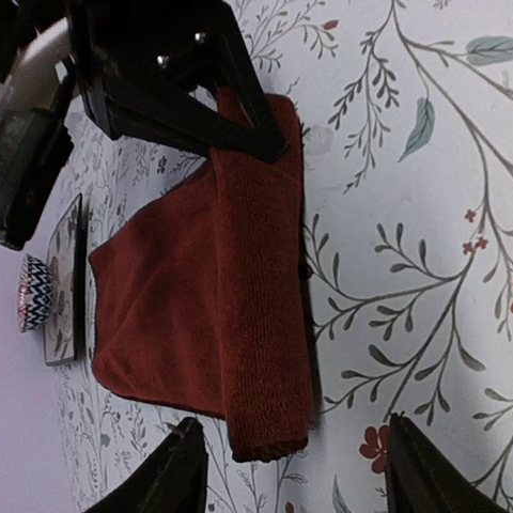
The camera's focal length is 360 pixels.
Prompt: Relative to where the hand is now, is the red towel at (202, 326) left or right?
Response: Left, I think.

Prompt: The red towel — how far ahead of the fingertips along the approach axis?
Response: 92 millimeters in the pointing direction.

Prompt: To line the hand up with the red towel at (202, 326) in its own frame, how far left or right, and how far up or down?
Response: It's 51 millimeters left and 31 millimeters down.

